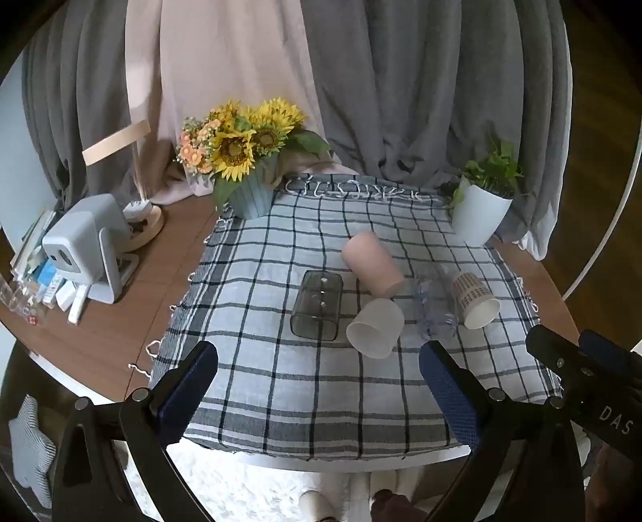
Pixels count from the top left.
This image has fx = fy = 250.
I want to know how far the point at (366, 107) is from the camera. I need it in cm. 45.8
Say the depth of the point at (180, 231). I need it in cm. 53.0
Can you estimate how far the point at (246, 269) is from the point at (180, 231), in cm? 24.6
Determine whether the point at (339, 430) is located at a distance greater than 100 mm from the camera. yes
